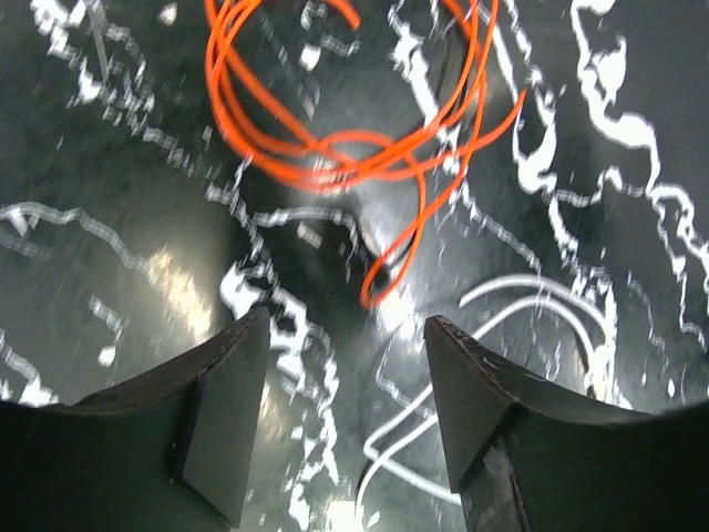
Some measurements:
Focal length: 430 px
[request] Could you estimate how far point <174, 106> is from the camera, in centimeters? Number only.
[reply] 15.1
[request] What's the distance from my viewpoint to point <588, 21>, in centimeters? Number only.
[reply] 17.0
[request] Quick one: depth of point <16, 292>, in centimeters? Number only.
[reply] 15.5
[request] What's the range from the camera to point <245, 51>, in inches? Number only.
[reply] 5.9
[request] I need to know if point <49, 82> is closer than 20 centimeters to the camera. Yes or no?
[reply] yes
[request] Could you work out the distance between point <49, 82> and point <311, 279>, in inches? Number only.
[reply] 4.4
